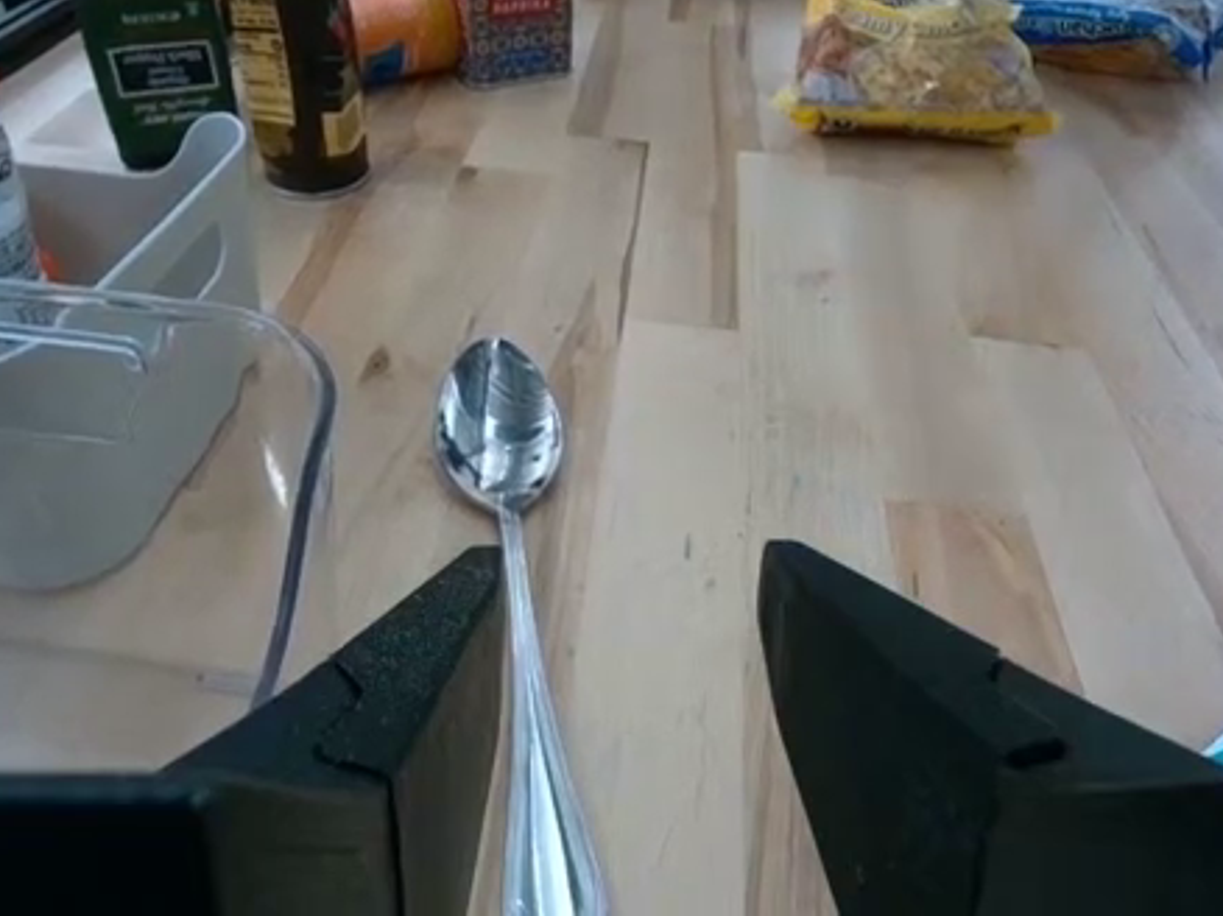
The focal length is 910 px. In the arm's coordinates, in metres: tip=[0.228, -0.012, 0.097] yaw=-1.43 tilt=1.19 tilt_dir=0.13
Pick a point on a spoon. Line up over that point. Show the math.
Spoon: at (501, 442)
Where the gripper would land: below the image
Offset right in the image ≈ -0.024 m
Offset up in the image ≈ 0.130 m
Image right, in the arm's axes = (cos(yaw), sin(yaw)) = (cos(-1.43), sin(-1.43)) = (0.140, -0.990)
Image up, in the arm's axes = (-sin(yaw), cos(yaw)) = (0.990, 0.140)
Move = offset right × image right + offset up × image up = -0.024 × (0.140, -0.990) + 0.130 × (0.990, 0.140) = (0.125, 0.042) m
Goal = tip + move = (0.228, -0.012) + (0.125, 0.042) = (0.353, 0.030) m
Distance to move = √(0.125² + 0.042²) = 0.132 m
Lined up to begin with (within 0.02 m)? 0.132 ≥ 0.02, so no
